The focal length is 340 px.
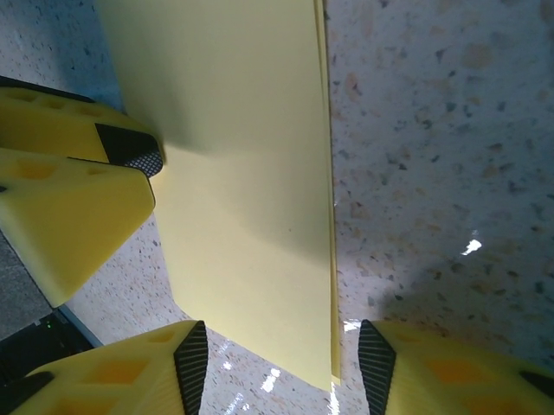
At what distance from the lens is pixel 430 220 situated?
0.074 meters

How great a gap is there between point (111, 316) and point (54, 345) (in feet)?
0.691

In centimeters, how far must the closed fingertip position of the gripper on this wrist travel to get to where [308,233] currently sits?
3.0

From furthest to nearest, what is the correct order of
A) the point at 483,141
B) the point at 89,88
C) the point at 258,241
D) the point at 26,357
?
the point at 26,357 > the point at 89,88 > the point at 258,241 > the point at 483,141

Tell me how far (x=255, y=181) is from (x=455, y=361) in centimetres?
6.9

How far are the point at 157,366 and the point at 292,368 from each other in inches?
3.20

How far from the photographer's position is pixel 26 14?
0.165 meters

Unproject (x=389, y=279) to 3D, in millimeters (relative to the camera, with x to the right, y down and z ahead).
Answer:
(29, 18, 87)

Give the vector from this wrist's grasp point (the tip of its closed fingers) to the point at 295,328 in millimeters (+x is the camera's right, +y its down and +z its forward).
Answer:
(5, 7, 28)

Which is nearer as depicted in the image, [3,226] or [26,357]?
[3,226]

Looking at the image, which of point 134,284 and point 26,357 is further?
point 26,357

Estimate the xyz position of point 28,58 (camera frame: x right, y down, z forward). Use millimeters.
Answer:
(-138, -85, 186)

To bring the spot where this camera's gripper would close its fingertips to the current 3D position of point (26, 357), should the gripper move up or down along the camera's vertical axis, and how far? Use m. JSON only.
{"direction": "down", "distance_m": 0.141}

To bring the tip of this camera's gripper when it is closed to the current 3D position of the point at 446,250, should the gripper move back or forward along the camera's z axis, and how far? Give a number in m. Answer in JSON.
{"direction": "back", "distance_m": 0.019}

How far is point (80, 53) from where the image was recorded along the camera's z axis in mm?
145

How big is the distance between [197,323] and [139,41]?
3.78 inches

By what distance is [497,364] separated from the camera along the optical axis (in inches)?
2.53

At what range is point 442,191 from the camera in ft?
0.229

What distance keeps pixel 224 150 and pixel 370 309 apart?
0.065m

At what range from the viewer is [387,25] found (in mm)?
64

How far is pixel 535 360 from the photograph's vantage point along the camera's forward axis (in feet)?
0.232

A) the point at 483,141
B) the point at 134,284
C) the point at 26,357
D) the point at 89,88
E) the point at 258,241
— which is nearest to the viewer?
the point at 483,141

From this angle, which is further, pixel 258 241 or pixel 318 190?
pixel 258 241

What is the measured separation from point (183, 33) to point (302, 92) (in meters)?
0.046

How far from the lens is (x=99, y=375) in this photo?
6.6 centimetres

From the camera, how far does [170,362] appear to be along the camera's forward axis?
6.7cm

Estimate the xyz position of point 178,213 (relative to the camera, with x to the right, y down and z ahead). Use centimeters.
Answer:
(-4.2, 0.1, 14.4)
